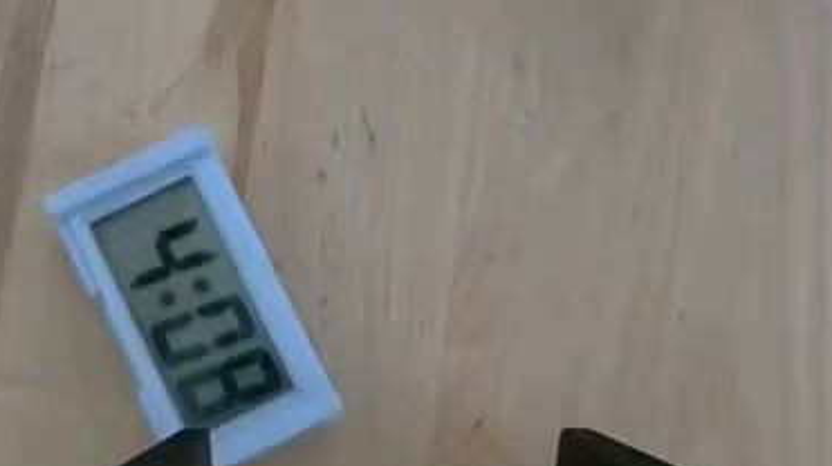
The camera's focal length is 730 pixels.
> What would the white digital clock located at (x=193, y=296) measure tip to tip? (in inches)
2.4 in
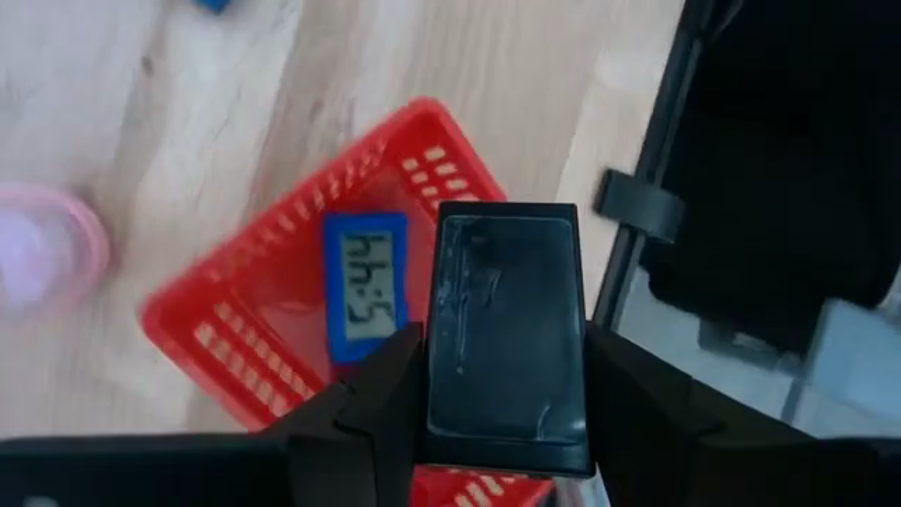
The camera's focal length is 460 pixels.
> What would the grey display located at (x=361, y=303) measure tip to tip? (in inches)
1.6 in
